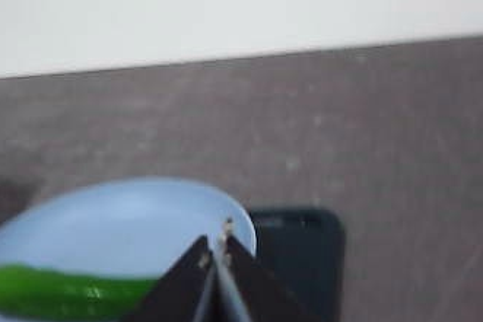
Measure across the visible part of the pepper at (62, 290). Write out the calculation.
Actual size ≈ 2.8 cm
Edges: (59, 321), (64, 273)
Size in pixels = √((64 - 59)² + (321 - 273)²) = 48 px
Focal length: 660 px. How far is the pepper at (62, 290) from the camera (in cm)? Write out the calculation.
Distance = focal length · actual size / size in pixels = 660 · 2.8 / 48 = 38.5 cm
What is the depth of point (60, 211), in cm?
49.7
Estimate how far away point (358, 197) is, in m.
0.490
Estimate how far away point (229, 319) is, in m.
0.107
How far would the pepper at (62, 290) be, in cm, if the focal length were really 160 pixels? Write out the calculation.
Distance = focal length · actual size / size in pixels = 160 · 2.8 / 48 = 9.3 cm
